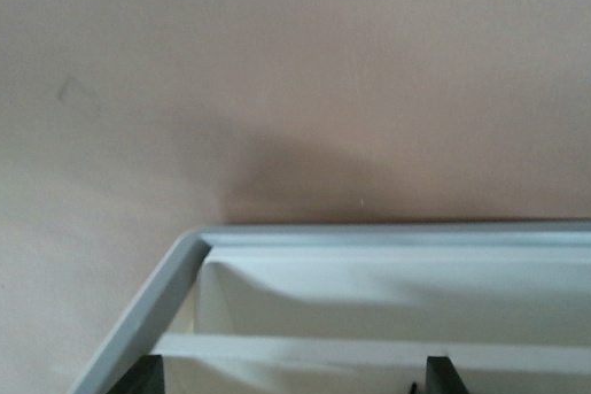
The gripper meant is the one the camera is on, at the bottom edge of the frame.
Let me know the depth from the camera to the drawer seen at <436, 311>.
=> about 25.0 cm
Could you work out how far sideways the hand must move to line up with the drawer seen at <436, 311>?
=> 7.4 cm right
